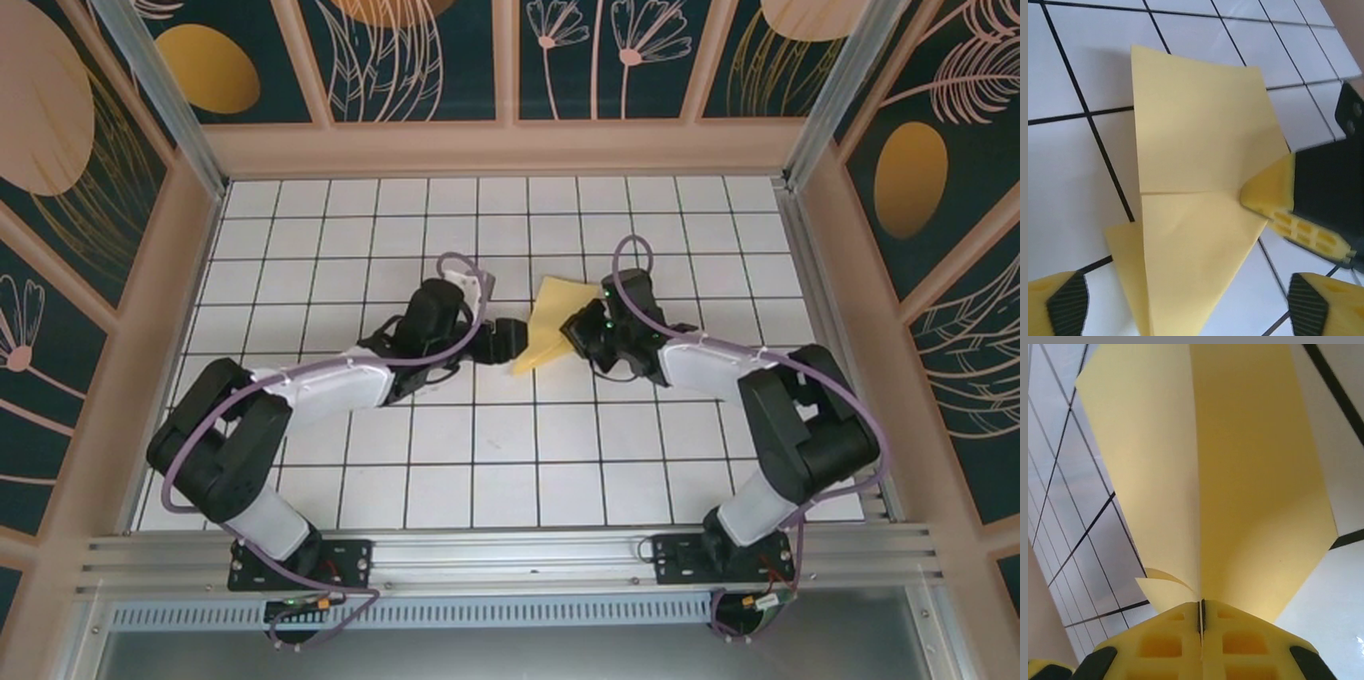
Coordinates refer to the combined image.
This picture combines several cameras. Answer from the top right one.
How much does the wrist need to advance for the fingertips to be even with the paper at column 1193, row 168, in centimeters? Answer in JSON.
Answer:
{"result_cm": 9.9}
